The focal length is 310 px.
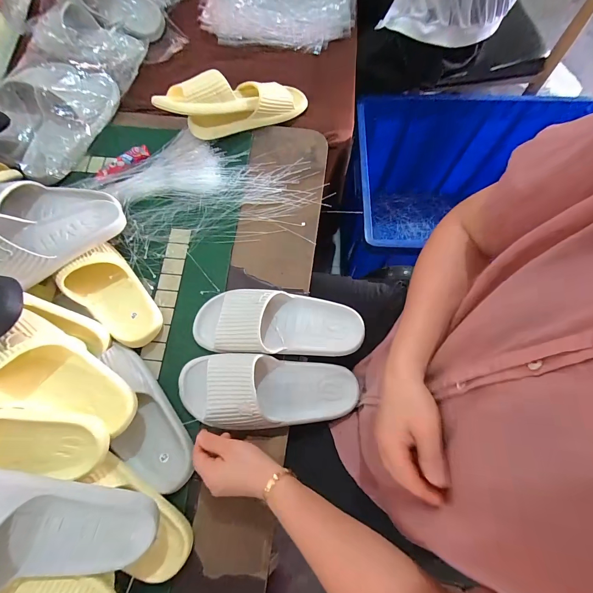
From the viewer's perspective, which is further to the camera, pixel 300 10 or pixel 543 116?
pixel 543 116

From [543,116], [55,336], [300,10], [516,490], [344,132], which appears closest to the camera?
[516,490]

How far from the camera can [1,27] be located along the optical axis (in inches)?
28.79

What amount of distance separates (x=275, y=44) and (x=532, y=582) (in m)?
1.00

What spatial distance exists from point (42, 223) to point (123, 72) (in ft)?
1.32

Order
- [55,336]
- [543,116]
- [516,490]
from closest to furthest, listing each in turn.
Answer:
[516,490] < [55,336] < [543,116]

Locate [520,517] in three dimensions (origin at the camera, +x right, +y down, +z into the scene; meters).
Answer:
(0.155, 0.153, 0.213)

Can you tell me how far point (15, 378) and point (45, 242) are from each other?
222mm

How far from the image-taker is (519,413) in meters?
0.24

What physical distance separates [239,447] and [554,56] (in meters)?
1.34

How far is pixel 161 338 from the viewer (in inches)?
20.71

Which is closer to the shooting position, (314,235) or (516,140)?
(314,235)

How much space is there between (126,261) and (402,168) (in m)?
0.95

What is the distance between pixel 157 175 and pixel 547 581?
28.30 inches

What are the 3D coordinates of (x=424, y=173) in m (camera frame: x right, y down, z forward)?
(0.469, -0.451, 1.124)

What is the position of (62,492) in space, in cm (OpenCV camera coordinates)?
(-24.4, 20.5, 32.1)

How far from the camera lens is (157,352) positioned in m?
0.52

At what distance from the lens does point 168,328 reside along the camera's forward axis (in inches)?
21.00

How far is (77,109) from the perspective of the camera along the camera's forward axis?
0.61 metres

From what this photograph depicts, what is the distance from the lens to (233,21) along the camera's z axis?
29.10 inches

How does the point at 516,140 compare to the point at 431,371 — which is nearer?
the point at 431,371

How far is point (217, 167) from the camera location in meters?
0.61

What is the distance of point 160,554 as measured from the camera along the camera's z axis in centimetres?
40.0
